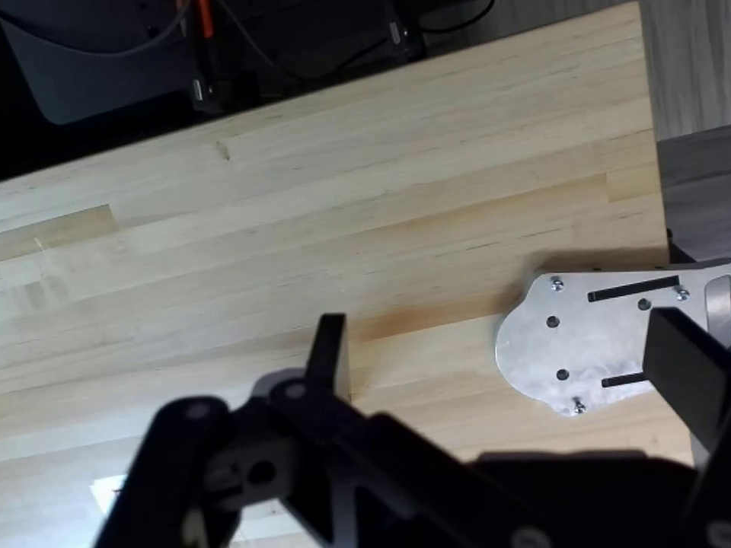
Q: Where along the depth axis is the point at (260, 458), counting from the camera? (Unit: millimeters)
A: 116 mm.
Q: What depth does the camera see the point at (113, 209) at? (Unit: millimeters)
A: 652 mm.
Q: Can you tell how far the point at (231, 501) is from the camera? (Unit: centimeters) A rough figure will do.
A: 12 cm.
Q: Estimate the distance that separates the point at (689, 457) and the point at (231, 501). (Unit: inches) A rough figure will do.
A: 29 in.
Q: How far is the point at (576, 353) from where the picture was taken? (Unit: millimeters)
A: 632 mm.
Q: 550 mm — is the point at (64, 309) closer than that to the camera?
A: Nope.
